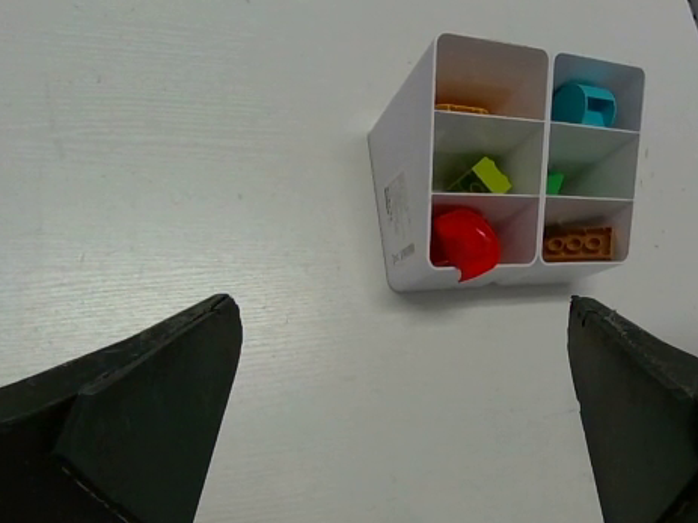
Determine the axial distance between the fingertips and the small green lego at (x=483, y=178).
244 millimeters

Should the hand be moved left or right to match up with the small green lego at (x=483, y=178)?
right

